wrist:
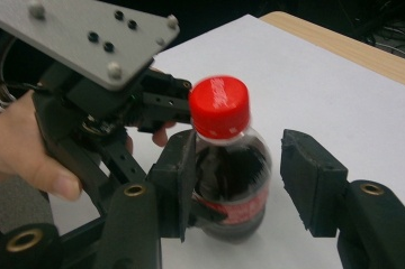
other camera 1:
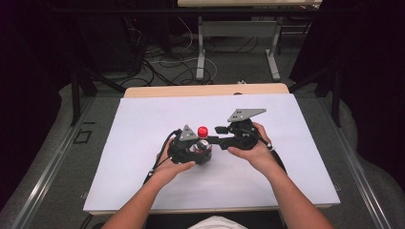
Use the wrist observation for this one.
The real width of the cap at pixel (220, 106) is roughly 29 millimeters.
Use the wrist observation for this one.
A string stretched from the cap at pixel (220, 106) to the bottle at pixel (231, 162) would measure 36 millimeters.
